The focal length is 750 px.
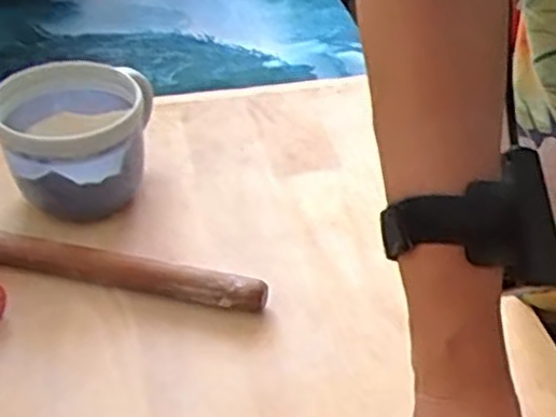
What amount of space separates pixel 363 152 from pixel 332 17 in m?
0.329

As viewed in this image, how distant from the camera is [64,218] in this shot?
0.652 meters

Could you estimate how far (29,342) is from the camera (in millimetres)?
555

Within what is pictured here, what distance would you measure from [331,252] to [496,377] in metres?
0.333

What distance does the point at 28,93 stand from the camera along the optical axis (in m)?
0.660

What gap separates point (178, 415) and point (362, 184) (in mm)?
284

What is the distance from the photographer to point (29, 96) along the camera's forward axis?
661 mm

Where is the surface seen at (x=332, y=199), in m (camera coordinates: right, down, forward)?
(0.050, -0.007, 0.677)

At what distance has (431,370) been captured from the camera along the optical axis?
0.302m

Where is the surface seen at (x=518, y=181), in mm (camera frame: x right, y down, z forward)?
(118, -13, 361)

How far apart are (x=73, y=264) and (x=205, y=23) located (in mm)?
483

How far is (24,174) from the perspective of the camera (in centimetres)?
61.8

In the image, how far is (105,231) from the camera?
0.650 meters

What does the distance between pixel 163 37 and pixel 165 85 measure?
11.1cm

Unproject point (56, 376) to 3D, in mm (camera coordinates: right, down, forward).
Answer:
(-156, 119, 533)

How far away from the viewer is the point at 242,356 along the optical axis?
0.539 meters

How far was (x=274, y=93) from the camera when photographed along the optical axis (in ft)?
2.738
